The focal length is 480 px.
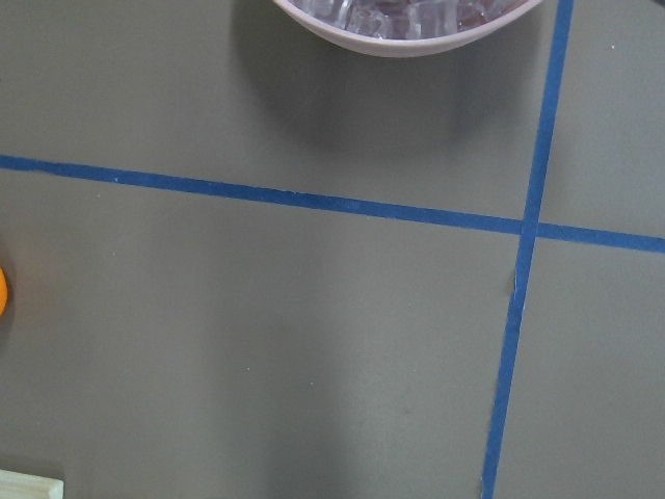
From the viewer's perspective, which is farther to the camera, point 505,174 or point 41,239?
point 41,239

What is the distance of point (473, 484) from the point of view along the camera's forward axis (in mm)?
338

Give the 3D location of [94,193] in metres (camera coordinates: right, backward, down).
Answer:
(-0.170, -0.340, -0.038)

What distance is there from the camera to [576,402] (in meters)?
0.330

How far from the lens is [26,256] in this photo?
1.135 ft

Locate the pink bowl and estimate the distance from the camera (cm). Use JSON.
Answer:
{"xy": [404, 25], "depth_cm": 27.1}

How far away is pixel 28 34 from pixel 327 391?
327 millimetres

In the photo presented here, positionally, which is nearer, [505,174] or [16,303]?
[505,174]

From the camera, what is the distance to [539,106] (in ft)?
1.043

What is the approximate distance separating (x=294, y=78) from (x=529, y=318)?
0.229 meters

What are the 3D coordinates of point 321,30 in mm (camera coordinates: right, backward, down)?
(-6, -244, -110)

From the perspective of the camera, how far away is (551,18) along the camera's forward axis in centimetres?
31.4

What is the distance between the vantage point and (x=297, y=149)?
329 millimetres

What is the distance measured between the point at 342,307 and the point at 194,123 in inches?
6.44

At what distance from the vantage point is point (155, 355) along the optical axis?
34.5 cm

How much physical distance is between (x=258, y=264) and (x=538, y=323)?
197 millimetres

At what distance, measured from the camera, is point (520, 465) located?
0.335 metres
